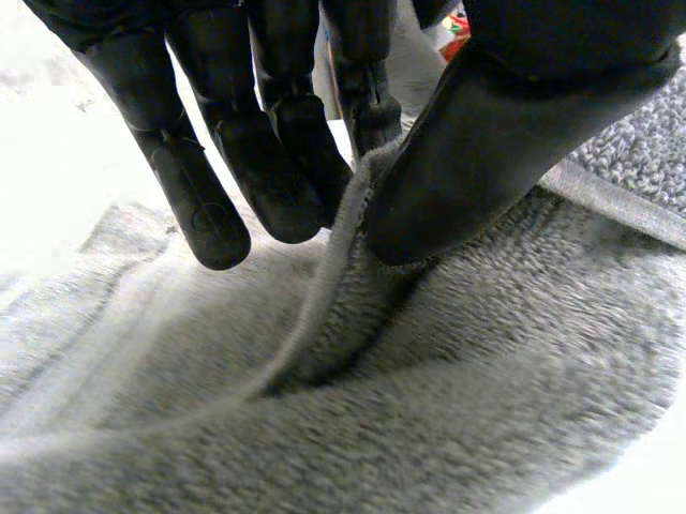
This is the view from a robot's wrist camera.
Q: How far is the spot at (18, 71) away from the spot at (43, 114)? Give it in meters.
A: 0.058
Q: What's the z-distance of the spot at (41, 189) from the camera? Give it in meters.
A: 0.602
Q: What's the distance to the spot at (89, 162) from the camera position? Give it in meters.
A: 0.662
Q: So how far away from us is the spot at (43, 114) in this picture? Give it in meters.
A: 0.600
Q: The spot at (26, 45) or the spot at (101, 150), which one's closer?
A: spot at (26, 45)
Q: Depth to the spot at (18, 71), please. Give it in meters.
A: 0.573
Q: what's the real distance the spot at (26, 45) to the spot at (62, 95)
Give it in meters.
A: 0.071
